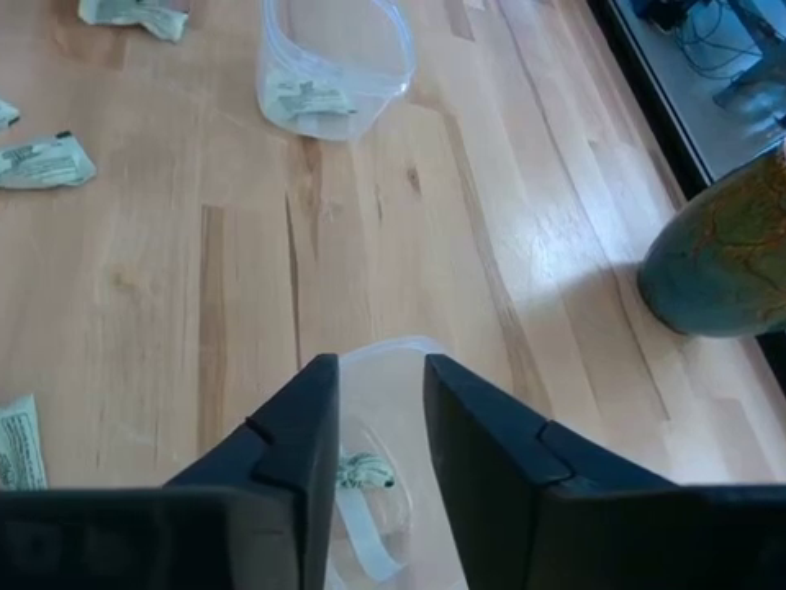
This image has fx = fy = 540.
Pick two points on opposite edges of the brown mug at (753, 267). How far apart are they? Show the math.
Real size ≈ 9.9 cm
Opposite edges: (753, 161), (753, 333)
Size in the image = 333 - 161 = 172 px
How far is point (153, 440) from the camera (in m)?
0.199
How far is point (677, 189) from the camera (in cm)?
44.8
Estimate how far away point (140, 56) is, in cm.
28.9
